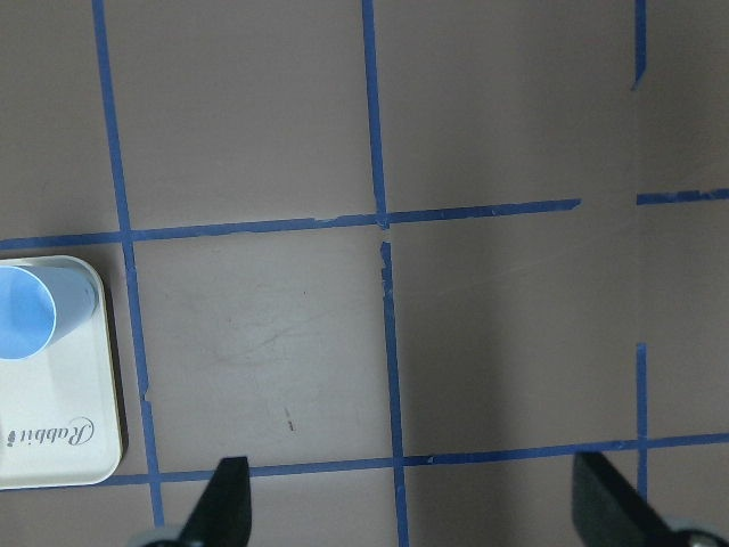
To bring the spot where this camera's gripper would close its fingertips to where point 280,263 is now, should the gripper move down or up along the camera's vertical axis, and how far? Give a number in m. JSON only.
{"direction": "up", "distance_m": 0.069}

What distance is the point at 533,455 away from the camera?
0.523 meters

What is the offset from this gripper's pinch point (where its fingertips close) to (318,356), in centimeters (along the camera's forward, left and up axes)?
(34.9, 6.0, -2.0)

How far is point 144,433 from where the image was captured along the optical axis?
0.517 meters

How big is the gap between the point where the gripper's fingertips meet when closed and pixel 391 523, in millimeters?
416

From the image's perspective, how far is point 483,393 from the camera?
515 mm

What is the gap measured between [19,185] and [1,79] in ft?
0.313

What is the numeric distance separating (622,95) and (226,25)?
364 mm

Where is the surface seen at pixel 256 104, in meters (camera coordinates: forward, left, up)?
(0.480, 0.101, 0.156)

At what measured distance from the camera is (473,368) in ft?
1.679

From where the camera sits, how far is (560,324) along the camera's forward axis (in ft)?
1.663

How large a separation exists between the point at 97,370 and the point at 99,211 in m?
0.152

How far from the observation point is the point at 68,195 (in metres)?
0.488

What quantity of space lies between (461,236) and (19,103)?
1.386ft

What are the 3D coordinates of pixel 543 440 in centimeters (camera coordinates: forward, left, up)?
(52.1, -17.4, -16.2)

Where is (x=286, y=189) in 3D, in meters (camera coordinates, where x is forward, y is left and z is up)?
(0.490, 0.075, 0.080)

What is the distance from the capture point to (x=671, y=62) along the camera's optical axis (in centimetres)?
47.9

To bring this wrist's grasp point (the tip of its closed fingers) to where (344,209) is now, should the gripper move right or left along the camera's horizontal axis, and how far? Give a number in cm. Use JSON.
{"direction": "left", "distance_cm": 3.4}

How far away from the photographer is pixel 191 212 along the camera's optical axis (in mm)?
491

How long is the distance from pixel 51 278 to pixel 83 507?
0.251m

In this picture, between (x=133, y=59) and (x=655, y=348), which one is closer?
(x=133, y=59)

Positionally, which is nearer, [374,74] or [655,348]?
[374,74]

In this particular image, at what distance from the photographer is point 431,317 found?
1.658ft

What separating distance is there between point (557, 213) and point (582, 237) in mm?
33

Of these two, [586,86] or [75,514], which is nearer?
[586,86]
